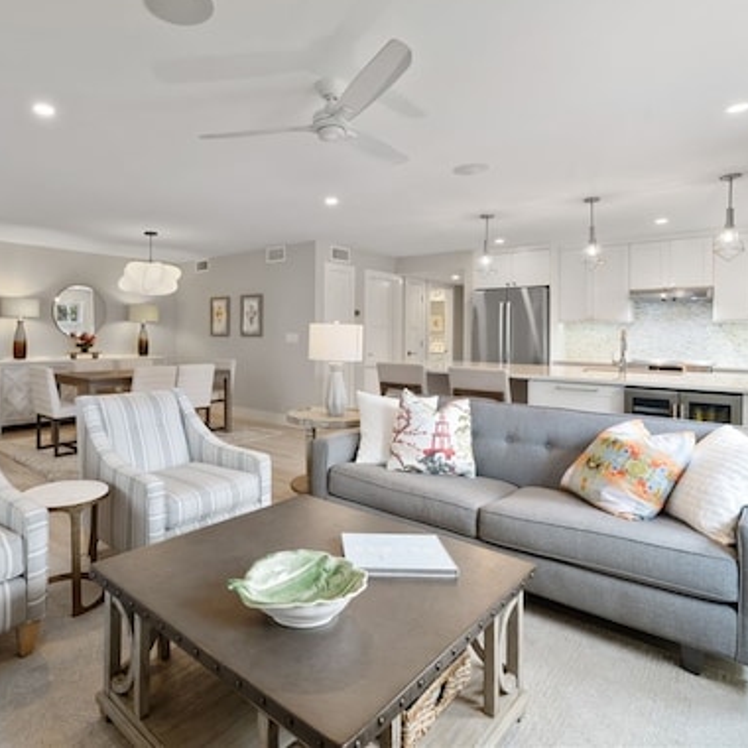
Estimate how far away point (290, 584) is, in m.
1.408
